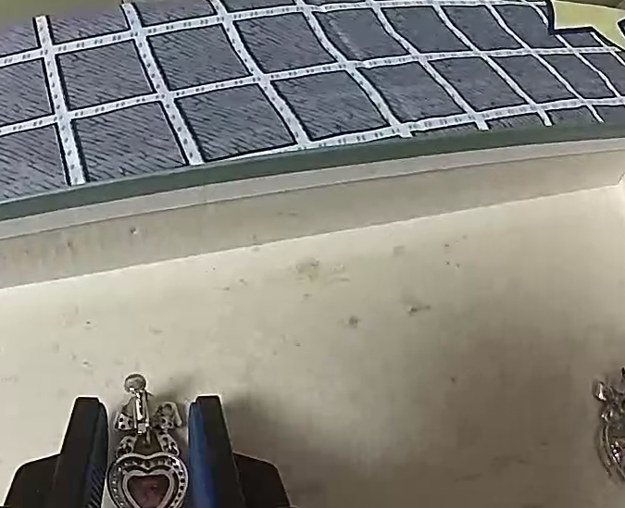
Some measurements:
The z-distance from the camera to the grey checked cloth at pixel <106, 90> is 20.2 cm.
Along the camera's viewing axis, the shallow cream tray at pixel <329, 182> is 15.7 cm out.
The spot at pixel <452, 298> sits 16.8 cm from the camera.
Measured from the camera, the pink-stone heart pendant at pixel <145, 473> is 11.7 cm away.
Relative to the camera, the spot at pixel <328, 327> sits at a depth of 15.3 cm.
